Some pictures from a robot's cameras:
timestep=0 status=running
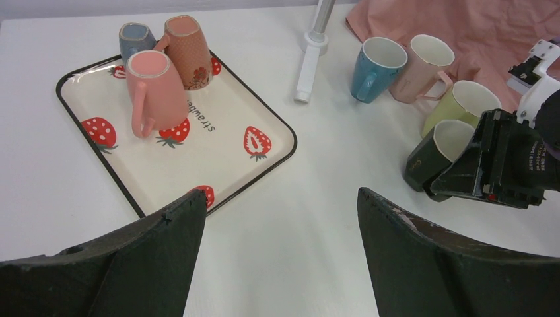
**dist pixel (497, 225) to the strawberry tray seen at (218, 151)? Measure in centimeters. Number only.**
47.3

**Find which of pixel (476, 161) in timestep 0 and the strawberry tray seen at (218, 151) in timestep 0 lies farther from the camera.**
strawberry tray seen at (218, 151) in timestep 0

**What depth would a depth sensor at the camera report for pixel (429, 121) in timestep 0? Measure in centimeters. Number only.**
51.3

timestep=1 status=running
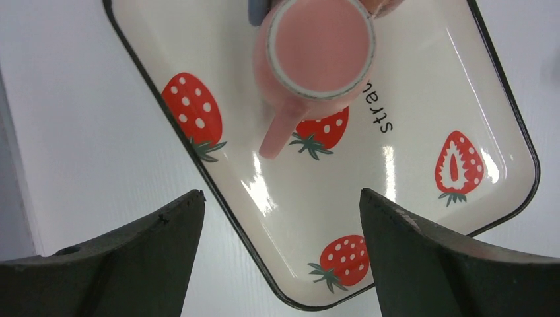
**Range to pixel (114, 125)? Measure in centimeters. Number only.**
25.2

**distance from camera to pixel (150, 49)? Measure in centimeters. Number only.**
23.9

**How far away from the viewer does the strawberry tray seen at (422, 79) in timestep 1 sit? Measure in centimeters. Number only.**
24.9

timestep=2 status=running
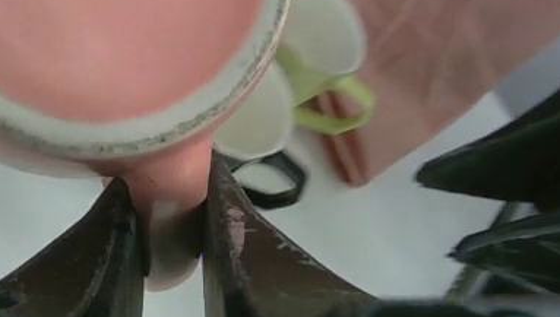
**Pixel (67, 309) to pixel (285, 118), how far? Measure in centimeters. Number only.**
31.9

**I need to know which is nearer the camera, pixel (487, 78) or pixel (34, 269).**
pixel (34, 269)

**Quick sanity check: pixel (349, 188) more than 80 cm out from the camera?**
Nope

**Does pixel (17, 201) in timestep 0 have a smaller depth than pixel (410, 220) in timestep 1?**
Nope

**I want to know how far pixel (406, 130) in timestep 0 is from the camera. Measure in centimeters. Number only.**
54.4

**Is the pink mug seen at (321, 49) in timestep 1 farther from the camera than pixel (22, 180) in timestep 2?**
Nope

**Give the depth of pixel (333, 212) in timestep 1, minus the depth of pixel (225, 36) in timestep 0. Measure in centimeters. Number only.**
-33.9

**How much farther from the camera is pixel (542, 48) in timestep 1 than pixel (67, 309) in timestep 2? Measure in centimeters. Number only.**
17.9

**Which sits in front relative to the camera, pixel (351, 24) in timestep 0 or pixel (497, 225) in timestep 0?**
pixel (497, 225) in timestep 0

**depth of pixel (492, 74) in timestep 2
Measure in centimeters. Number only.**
53.9

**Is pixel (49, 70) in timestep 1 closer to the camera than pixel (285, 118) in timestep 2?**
Yep

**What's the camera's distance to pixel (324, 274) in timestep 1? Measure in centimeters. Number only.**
27.6

